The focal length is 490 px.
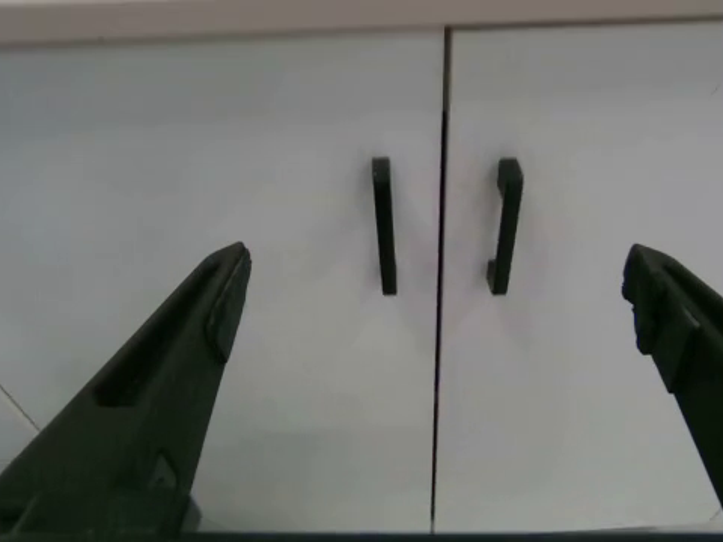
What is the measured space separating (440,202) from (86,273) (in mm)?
251

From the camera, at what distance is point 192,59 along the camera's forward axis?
0.825ft

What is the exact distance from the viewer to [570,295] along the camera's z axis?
356 mm

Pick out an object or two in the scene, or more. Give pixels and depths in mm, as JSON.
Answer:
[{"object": "paired cupboard door handles", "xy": [384, 226], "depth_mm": 299}]

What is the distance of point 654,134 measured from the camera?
0.882 feet

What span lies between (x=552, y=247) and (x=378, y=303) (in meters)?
0.132

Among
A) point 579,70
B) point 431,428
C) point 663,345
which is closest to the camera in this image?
point 663,345

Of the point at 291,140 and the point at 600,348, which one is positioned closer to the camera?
the point at 291,140

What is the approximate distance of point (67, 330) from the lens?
1.334ft

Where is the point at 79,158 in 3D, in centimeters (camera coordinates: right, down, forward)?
(-16.1, -6.4, 29.5)

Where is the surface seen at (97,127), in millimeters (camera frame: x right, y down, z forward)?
(-143, -78, 280)

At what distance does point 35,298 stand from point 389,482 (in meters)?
0.406

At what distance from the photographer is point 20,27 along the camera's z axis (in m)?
0.243

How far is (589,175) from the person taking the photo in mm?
289

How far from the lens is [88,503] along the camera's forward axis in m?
0.064

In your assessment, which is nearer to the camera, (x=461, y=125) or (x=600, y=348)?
(x=461, y=125)

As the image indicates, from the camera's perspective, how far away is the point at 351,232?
1.070 ft

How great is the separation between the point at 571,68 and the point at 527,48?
27 mm
